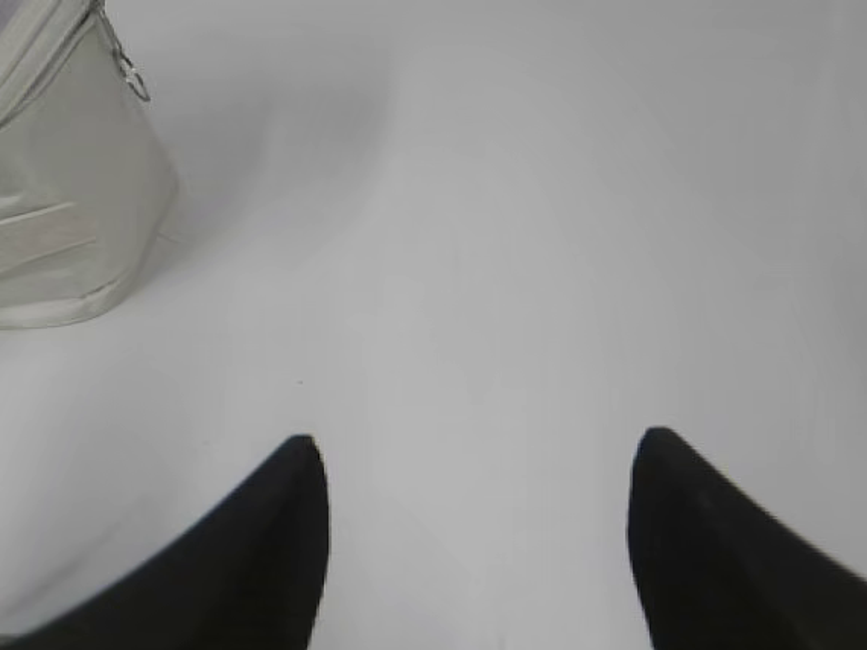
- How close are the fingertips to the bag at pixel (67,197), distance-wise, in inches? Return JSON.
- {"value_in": 12.7}
